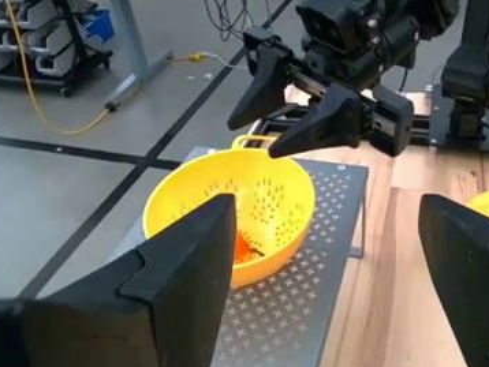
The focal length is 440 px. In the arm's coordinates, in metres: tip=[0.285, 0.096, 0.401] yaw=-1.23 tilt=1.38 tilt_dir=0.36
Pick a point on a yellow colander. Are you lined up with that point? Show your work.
Yellow colander: at (267, 182)
Where the gripper would land if lowered straight down: below the image
Offset right in the image ≈ -0.053 m
Offset up in the image ≈ 0.280 m
Image right, in the arm's axes = (cos(yaw), sin(yaw)) = (cos(-1.23), sin(-1.23)) = (0.334, -0.942)
Image up, in the arm's axes = (-sin(yaw), cos(yaw)) = (0.942, 0.334)
Move = offset right * image right + offset up * image up = -0.053 * (0.334, -0.942) + 0.280 * (0.942, 0.334) = (0.246, 0.143) m
Target = tip + move = (0.285, 0.096) + (0.246, 0.143) = (0.531, 0.239) m
Distance to move = sqrt(0.246^2 + 0.143^2) = 0.285 m
Lined up (within 0.02 m)? 0.285 >= 0.02, so no
